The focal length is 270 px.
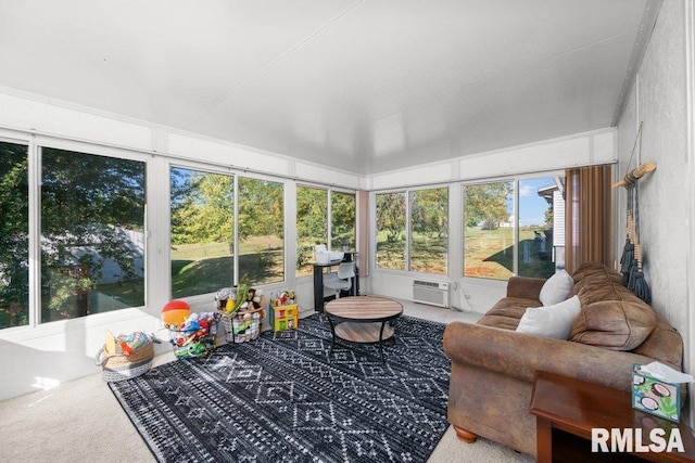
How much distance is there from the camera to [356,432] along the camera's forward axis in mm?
1779

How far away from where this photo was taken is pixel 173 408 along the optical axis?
2.04m

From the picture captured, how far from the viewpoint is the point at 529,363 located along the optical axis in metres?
1.39

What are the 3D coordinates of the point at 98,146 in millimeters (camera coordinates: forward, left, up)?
(2635, 2400, 816)

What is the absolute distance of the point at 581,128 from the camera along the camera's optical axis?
10.5ft

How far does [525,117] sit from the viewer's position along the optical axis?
287 centimetres

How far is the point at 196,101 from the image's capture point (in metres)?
2.48

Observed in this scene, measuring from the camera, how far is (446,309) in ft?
14.7

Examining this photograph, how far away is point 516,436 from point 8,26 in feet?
11.9

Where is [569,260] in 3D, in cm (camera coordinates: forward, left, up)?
(341, -277, -37)

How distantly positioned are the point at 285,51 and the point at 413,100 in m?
1.22

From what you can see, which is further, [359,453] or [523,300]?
[523,300]

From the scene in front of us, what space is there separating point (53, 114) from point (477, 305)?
542 centimetres

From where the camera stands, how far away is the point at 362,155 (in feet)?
13.9

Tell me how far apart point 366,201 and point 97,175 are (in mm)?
4102

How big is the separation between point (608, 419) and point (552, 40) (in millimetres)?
2036

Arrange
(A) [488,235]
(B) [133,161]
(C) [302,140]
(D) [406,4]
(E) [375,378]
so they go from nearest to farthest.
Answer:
(D) [406,4] → (E) [375,378] → (B) [133,161] → (C) [302,140] → (A) [488,235]

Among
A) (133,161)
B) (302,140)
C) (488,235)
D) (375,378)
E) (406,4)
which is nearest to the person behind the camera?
(406,4)

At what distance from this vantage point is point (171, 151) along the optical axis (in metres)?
3.10

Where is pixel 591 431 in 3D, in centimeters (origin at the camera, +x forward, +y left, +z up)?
(96, -86, -70)

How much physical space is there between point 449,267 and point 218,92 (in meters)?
4.00

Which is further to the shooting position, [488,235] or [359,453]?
[488,235]

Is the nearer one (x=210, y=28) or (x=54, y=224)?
(x=210, y=28)
